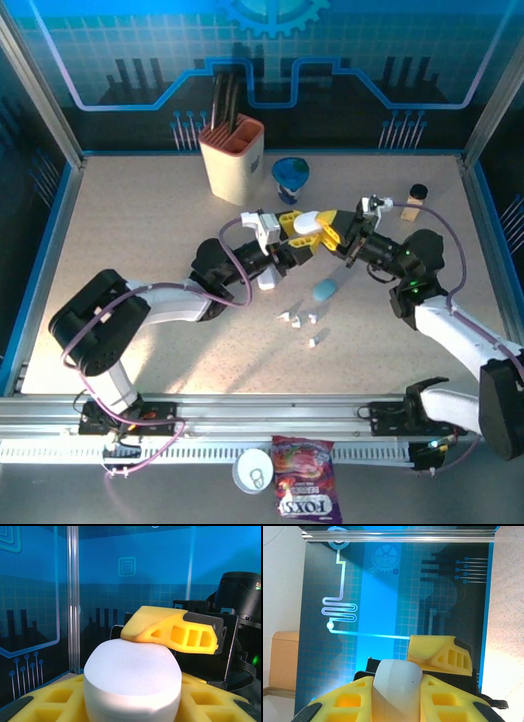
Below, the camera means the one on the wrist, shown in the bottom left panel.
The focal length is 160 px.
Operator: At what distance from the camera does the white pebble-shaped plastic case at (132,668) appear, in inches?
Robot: 2.4
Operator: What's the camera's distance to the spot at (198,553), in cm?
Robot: 54.9
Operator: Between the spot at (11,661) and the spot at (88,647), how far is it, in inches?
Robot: 12.2
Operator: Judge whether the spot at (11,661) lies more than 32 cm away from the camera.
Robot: yes
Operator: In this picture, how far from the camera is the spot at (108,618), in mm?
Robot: 705
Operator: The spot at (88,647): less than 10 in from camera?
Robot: no
